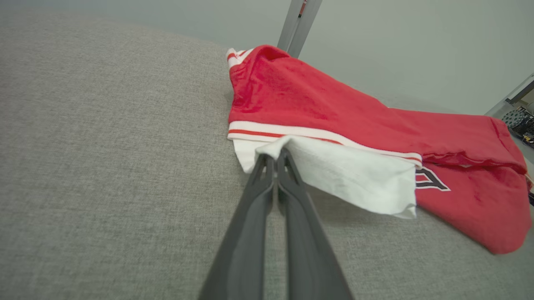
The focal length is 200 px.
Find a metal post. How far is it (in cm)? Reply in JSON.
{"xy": [298, 24], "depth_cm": 57.8}
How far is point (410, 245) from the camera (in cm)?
15.4
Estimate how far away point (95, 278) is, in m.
0.092
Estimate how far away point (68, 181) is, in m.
0.115
